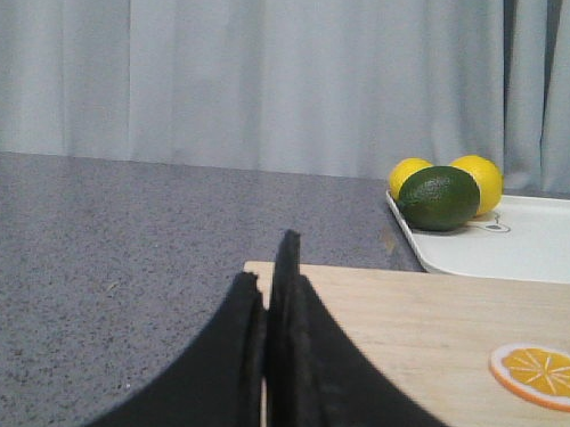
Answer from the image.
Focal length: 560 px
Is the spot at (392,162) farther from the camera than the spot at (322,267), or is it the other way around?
the spot at (392,162)
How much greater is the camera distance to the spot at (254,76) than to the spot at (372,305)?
about 38.4 cm
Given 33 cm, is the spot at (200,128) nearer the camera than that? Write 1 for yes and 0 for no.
0
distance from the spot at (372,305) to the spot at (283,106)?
about 45.3 cm
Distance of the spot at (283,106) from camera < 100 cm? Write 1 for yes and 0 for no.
1
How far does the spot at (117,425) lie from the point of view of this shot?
about 6.4 cm
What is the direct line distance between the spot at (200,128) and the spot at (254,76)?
about 10.5 cm
